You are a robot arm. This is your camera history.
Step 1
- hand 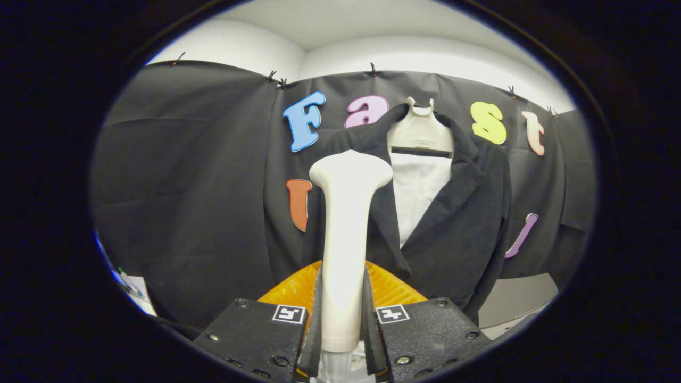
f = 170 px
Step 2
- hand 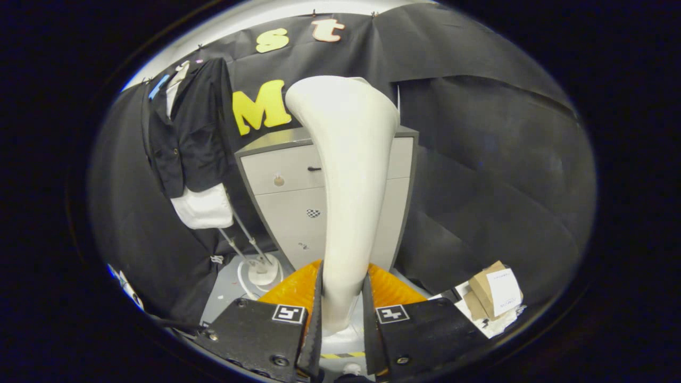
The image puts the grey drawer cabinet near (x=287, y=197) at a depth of 51.1 cm.
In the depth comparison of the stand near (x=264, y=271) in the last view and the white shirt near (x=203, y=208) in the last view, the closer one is the white shirt.
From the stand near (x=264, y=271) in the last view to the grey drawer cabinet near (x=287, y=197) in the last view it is 78.6 cm.
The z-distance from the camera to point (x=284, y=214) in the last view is 55.2 cm.
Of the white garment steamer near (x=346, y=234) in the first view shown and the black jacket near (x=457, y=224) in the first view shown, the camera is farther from the black jacket.
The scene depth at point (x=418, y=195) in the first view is 27.7 cm.
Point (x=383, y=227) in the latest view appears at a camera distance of 63.6 cm.
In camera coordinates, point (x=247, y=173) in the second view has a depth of 44.6 cm.
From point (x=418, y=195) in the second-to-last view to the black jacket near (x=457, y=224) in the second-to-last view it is 9.2 cm.
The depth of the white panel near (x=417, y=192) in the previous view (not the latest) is 27.8 cm.
